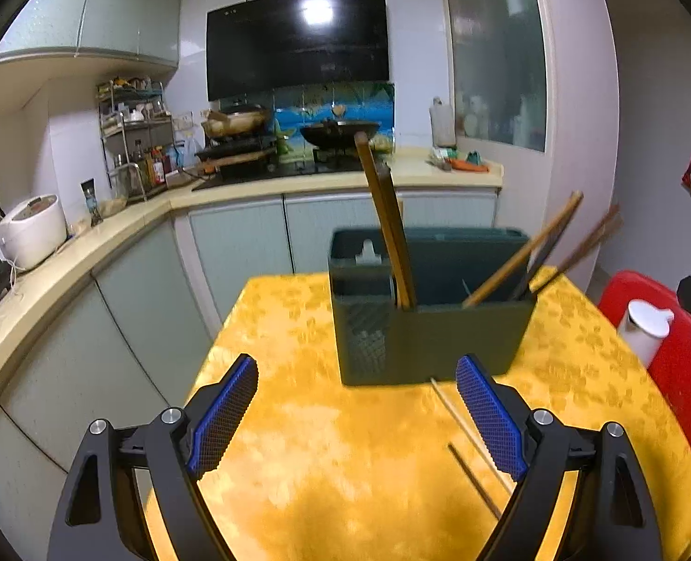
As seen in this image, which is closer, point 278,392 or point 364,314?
point 364,314

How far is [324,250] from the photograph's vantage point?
3.280 ft

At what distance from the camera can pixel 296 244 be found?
984 millimetres

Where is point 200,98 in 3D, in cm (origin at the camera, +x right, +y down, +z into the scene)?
(-76.4, -94.6, 113.3)

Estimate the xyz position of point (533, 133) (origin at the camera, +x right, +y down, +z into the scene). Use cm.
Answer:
(54.8, -43.6, 62.8)

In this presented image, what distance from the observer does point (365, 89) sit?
3.830ft

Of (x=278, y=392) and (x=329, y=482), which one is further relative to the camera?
(x=278, y=392)

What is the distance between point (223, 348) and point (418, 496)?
0.32 meters

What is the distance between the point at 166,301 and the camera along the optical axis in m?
0.87

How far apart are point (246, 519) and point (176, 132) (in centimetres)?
166.4

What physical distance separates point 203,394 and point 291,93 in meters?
1.46

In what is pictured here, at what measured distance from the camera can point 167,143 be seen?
1181mm

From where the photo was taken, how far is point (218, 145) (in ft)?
3.15

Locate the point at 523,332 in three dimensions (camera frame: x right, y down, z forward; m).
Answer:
(0.191, 0.056, 0.264)

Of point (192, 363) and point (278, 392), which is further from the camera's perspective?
point (192, 363)

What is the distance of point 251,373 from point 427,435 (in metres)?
0.22

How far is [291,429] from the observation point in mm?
268

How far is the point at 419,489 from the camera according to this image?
201mm

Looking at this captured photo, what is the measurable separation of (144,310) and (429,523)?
0.90 meters

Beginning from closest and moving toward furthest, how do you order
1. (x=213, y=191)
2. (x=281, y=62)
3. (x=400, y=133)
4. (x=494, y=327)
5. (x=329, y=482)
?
(x=329, y=482)
(x=494, y=327)
(x=213, y=191)
(x=281, y=62)
(x=400, y=133)

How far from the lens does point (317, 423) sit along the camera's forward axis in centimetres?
27.5

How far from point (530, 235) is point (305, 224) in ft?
2.39

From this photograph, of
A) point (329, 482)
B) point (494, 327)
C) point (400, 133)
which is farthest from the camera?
point (400, 133)
